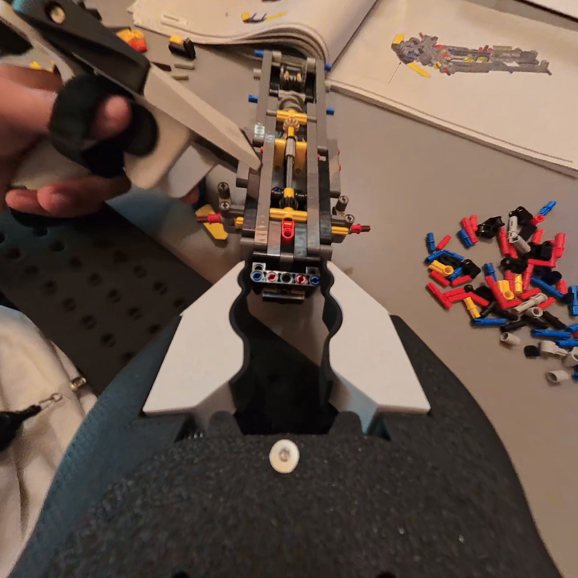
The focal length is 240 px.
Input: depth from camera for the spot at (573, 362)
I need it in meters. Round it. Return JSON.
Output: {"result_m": 0.17}
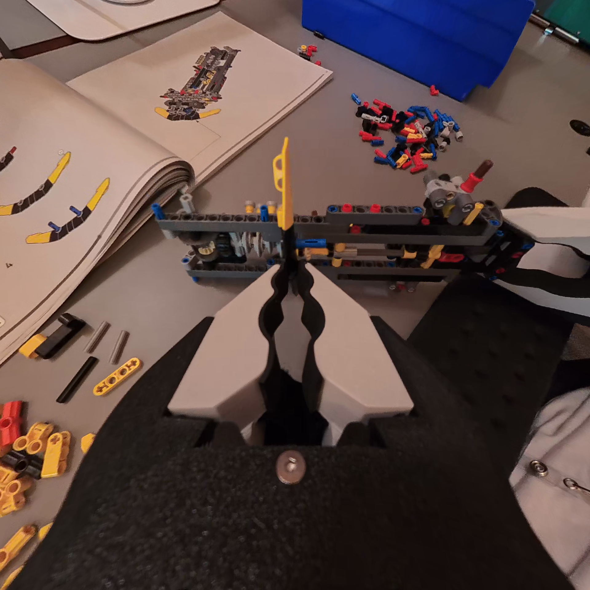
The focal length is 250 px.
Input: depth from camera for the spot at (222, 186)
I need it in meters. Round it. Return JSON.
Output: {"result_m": 0.24}
